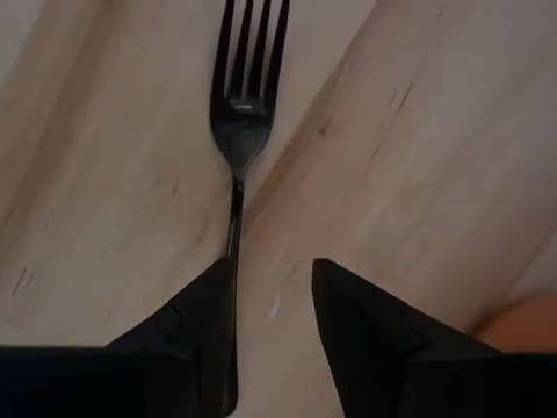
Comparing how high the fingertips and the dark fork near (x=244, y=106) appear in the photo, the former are lower.
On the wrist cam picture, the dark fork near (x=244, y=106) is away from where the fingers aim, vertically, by 1.8 in up.
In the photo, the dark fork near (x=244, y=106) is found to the left of the gripper.
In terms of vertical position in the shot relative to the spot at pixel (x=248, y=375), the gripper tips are further up.
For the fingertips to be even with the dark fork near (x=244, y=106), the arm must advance 1.8 in.
